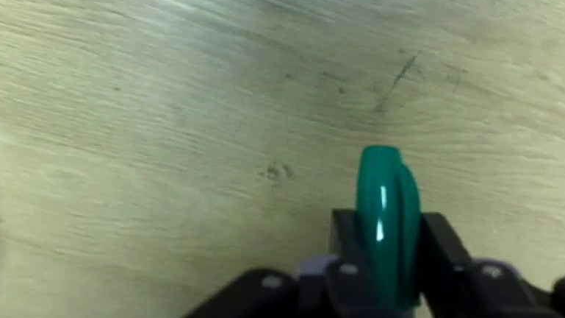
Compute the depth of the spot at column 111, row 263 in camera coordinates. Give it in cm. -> The camera is 35.6 centimeters from the spot at column 111, row 263.
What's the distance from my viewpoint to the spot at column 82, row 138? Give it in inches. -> The depth is 13.6 inches.
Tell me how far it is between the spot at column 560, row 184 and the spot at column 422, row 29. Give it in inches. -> Somewhere around 5.9 inches.
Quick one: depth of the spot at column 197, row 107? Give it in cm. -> Looks like 34.8 centimeters.
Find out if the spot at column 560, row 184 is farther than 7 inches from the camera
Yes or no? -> Yes.
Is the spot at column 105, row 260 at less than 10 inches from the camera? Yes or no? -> No.
